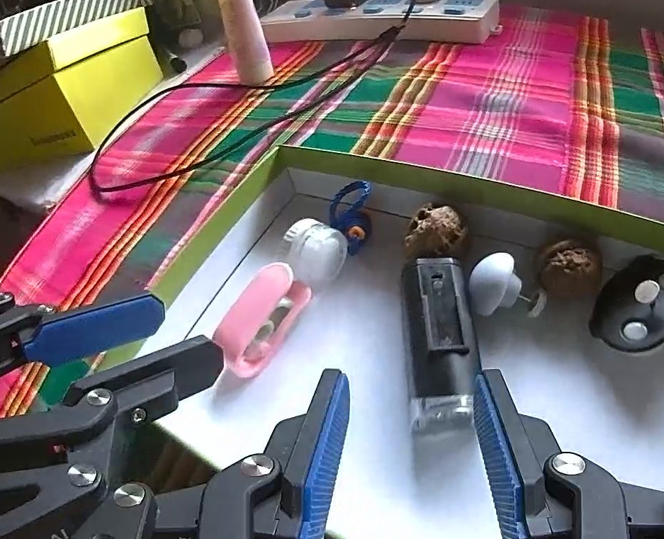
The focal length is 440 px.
[INFO] more distant: the black oval holder @ x=643, y=304 or the point at x=434, y=182: the point at x=434, y=182
[INFO] lens-to-point at x=171, y=373 distance: 12.3 cm
[INFO] depth difference (the point at x=538, y=180 farther than the point at x=648, y=343): 8.6 cm
[INFO] the white jar @ x=317, y=241 z-depth: 18.5 cm
[INFO] depth of the point at x=403, y=309: 17.3 cm
[INFO] the point at x=458, y=370 camera distance: 13.8 cm
